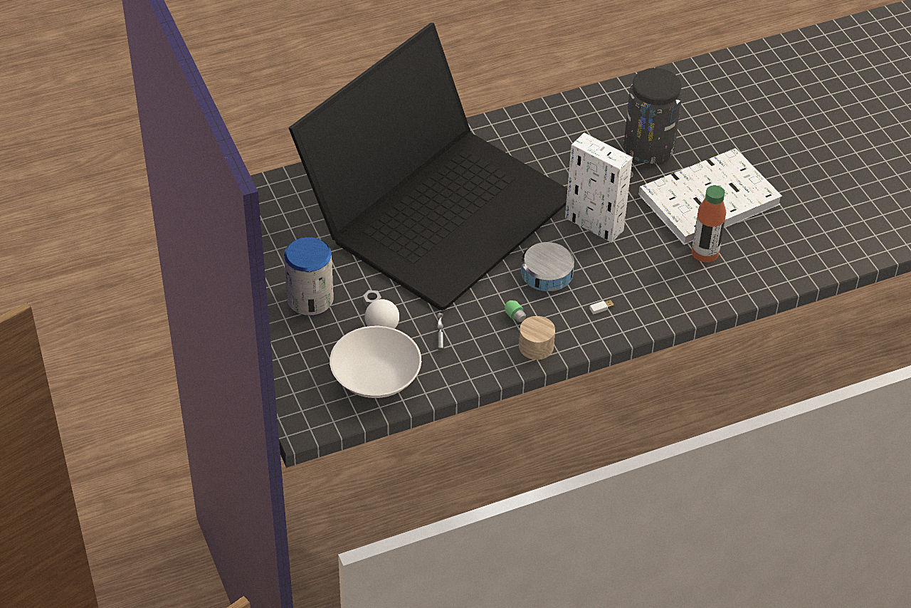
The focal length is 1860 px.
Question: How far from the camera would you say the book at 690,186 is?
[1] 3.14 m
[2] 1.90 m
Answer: 1

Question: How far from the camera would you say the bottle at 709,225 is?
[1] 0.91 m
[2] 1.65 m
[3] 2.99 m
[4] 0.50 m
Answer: 3

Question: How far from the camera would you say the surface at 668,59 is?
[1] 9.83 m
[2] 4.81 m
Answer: 2

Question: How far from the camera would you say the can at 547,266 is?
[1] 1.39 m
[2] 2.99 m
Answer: 2

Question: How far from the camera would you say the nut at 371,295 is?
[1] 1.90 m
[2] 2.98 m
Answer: 2

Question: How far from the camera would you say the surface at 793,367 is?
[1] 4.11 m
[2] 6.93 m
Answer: 1

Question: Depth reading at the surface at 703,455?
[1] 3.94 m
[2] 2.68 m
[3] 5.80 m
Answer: 2

